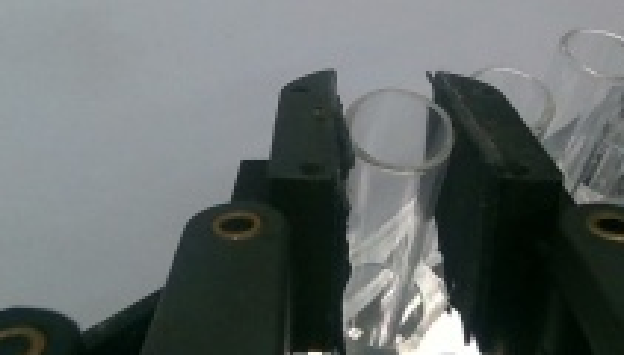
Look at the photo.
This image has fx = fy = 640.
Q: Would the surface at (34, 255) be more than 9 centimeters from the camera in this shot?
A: yes
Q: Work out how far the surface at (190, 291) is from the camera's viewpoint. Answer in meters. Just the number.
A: 0.065
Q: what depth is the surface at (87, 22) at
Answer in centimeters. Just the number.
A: 26.7
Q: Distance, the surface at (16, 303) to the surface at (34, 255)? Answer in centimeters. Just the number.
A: 1.6
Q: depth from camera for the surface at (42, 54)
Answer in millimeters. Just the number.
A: 254
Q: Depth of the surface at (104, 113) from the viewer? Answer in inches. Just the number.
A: 9.5
